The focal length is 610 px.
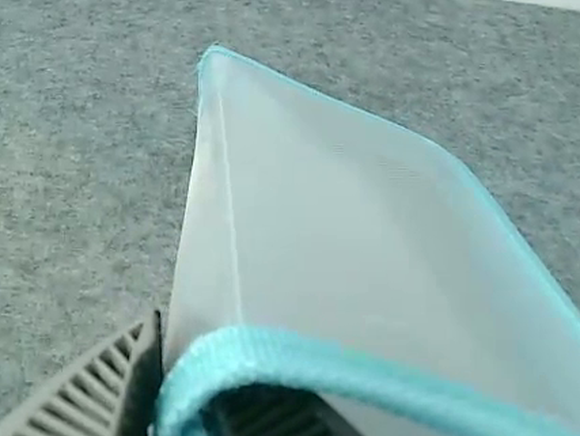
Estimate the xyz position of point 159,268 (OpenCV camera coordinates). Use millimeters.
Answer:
(-50, 19, 232)

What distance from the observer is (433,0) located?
1.215 feet

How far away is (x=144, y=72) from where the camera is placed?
0.301 meters

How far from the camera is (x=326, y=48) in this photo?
0.332m

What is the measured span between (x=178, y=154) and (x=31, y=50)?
0.098 metres

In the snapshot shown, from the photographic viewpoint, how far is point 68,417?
0.092 meters

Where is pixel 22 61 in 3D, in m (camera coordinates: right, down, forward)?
(-0.129, -0.076, 0.293)

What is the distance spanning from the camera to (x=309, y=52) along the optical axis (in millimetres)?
328

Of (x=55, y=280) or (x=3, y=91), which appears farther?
(x=3, y=91)

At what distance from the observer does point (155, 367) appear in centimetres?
11.7

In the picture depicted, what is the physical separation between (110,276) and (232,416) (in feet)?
0.463

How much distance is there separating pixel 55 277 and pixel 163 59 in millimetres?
136

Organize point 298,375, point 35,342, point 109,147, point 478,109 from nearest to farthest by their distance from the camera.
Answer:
point 298,375 < point 35,342 < point 109,147 < point 478,109

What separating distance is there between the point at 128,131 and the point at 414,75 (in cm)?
14.9

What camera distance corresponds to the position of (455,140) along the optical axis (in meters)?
0.300

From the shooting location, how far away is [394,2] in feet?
1.195

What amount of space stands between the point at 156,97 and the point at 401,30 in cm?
14.2

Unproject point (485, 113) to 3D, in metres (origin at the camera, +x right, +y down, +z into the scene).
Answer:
(0.095, -0.050, 0.314)

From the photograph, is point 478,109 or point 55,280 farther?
point 478,109

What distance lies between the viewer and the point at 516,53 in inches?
13.53

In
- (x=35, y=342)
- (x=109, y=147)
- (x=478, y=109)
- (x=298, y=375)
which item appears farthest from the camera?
(x=478, y=109)

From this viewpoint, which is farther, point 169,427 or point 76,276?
point 76,276
